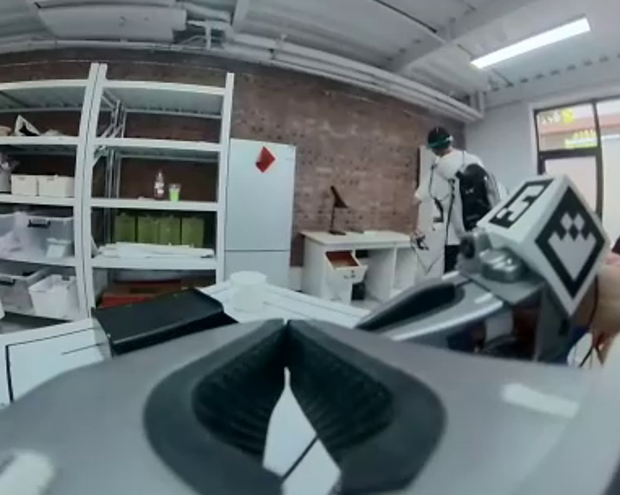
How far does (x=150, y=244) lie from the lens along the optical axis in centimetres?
170.3

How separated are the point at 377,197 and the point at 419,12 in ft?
7.053

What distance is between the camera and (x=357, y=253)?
121.61 inches

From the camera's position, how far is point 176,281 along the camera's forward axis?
210.5 cm

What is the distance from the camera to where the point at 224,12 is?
57.93 inches

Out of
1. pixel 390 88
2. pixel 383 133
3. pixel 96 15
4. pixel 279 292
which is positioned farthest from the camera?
pixel 383 133

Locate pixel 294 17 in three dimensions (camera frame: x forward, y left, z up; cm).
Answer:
(175.5, 9.0, 224.3)

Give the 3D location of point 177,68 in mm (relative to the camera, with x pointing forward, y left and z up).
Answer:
(1799, 1301, 1746)

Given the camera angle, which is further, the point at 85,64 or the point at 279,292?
the point at 85,64

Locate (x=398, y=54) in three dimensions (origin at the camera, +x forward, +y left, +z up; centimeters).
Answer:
(236.8, -116.5, 229.0)

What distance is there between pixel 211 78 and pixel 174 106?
568 mm

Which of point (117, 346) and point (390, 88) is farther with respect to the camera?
point (390, 88)

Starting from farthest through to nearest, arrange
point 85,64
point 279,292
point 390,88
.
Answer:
point 390,88 > point 85,64 > point 279,292

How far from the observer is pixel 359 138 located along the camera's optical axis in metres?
2.816

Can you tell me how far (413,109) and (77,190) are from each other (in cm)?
398.1

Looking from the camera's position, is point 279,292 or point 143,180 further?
point 143,180

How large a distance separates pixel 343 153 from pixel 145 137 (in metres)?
2.176

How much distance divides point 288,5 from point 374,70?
45.27 inches

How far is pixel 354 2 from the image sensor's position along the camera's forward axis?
1.556 meters

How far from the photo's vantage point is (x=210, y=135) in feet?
6.841

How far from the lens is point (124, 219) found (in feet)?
5.289

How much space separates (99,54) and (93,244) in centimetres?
194.8

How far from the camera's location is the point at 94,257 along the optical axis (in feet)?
4.658
